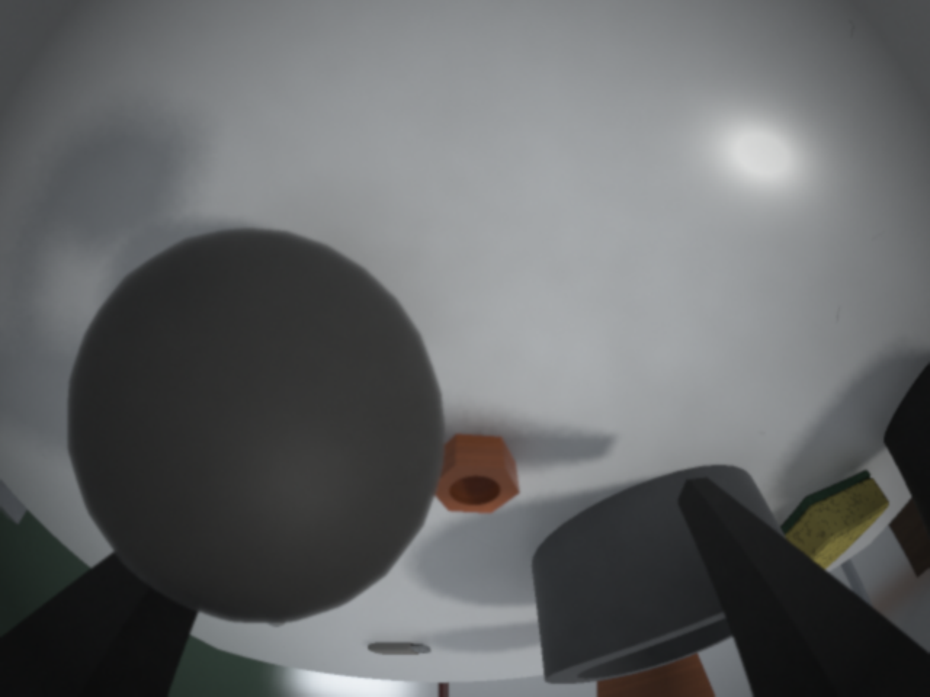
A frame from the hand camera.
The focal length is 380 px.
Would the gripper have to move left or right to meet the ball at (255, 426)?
left
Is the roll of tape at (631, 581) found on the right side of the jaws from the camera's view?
yep
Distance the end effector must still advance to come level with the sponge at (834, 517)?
1.1 cm
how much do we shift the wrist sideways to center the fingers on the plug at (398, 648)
left by 4.6 cm
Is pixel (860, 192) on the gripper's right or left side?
right
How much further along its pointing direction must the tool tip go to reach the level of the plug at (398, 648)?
4.8 cm
